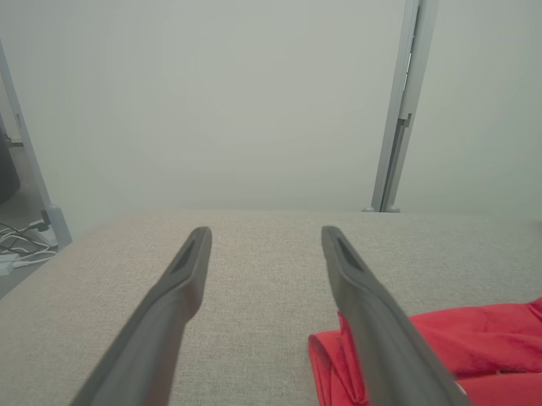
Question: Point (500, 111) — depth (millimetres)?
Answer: 689

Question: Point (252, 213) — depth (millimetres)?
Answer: 491

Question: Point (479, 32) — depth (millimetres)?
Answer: 614

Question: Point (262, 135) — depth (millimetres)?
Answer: 725

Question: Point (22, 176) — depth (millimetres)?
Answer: 1718

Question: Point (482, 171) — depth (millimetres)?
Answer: 764

